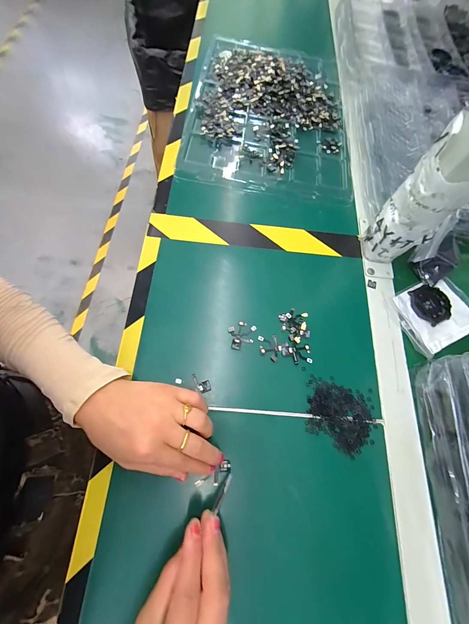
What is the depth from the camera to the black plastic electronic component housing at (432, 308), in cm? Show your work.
Edges: (421, 285), (441, 322)
Actual size across the line of sight: about 5.7 cm
Apparent size = sqrt((441 - 421)^2 + (322 - 285)^2) = 42 px
Focal length: about 270 px
Distance from the camera = focal length * actual size / apparent size = 270 * 5.7 / 42 = 36.6 cm
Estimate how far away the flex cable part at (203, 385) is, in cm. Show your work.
Edges: (194, 373), (202, 394)
Actual size across the line of sight: about 2.4 cm
Apparent size = sqrt((202 - 194)^2 + (394 - 373)^2) = 22 px
Distance from the camera = focal length * actual size / apparent size = 270 * 2.4 / 22 = 29.5 cm
